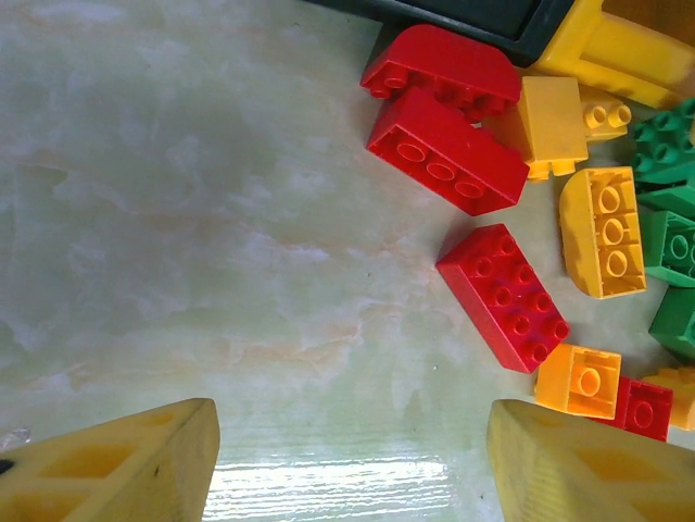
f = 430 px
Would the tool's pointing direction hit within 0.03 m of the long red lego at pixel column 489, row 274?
no
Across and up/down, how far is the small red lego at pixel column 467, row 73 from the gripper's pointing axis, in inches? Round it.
right 2 in, up 2 in
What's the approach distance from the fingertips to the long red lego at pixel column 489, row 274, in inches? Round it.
4 in
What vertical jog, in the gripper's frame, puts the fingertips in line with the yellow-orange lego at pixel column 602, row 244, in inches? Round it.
down 1 in
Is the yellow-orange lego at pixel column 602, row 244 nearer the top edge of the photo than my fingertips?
yes
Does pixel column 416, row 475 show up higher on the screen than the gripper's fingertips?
no
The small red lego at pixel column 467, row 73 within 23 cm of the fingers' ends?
yes
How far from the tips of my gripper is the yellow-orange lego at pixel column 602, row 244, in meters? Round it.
0.18 m
